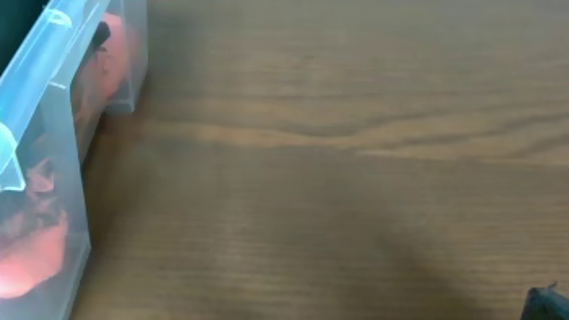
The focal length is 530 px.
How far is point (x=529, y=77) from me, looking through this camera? 38.8 centimetres.
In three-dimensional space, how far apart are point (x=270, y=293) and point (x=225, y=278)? 2.3 centimetres.
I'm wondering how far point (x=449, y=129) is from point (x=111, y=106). 21.6 centimetres.
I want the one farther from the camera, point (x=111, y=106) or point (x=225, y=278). Point (x=111, y=106).
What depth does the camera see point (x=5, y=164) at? 14.0 centimetres.
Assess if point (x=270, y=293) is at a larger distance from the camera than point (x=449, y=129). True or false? False.
